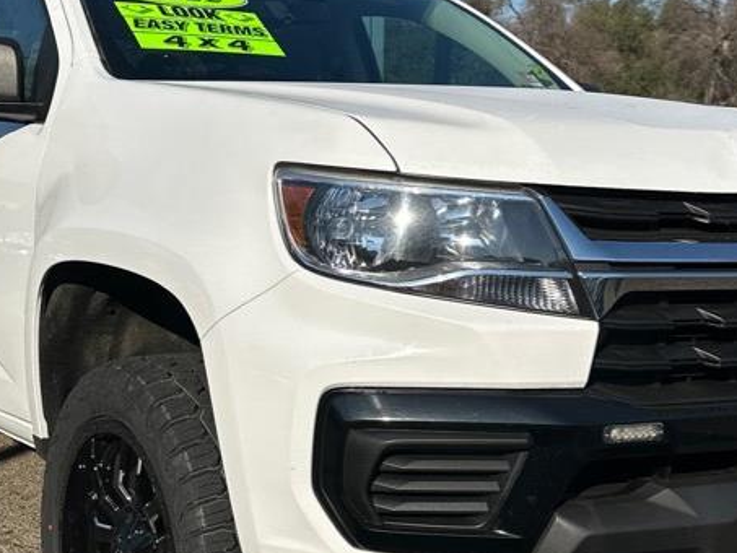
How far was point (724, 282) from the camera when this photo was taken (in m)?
2.50

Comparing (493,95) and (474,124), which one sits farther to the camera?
(493,95)

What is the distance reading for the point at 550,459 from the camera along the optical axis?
7.53 feet

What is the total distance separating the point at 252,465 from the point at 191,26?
5.01ft

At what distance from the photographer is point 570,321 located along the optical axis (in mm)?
2348

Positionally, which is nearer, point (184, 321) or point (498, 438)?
point (498, 438)

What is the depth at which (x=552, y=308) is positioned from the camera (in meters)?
2.36

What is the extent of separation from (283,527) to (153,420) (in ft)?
1.46

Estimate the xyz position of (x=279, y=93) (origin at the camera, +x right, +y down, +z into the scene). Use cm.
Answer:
(-19, -39, 293)

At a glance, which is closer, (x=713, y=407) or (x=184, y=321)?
(x=713, y=407)

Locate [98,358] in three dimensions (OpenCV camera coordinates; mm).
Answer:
(-662, 201, 3375)

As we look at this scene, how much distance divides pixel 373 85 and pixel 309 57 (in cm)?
27

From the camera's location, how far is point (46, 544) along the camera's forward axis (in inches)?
125

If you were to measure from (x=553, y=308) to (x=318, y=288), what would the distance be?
16.0 inches

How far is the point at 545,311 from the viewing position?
235 centimetres

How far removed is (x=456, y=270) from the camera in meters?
2.36

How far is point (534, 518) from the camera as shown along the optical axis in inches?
91.1

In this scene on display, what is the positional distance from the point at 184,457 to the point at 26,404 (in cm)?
96

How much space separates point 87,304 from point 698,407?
1526mm

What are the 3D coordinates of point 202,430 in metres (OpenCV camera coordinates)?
(-0.32, 0.30, 2.68)

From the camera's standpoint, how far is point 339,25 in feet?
13.0
